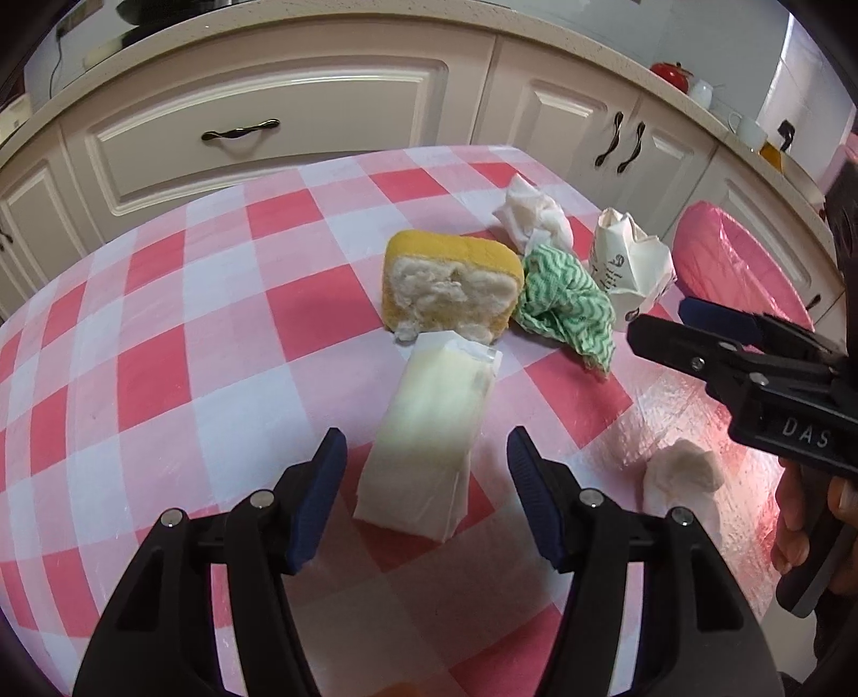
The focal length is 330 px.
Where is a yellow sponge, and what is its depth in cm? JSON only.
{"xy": [451, 284], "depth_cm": 14.1}
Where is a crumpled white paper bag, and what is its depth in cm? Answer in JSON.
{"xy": [628, 268], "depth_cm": 17.6}
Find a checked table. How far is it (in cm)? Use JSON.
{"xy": [161, 333], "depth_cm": 15.8}
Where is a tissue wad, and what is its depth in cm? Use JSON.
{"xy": [531, 215], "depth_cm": 20.6}
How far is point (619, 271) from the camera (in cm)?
17.9
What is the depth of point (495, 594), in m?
0.12
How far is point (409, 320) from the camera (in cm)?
16.2
